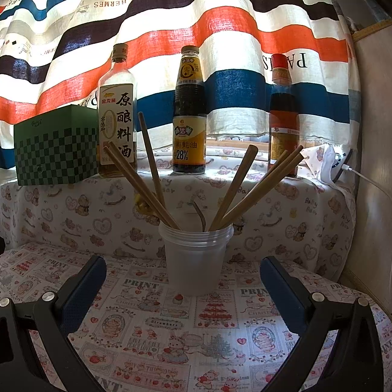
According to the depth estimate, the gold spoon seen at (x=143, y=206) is 20.3 centimeters from the camera.
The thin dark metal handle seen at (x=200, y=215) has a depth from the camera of 28.5 centimeters.
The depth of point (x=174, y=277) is 23.5 centimeters.
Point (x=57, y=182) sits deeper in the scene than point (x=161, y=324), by 7.7 centimeters.
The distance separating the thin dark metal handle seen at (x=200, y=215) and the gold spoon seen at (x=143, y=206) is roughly 10.8 centimeters.
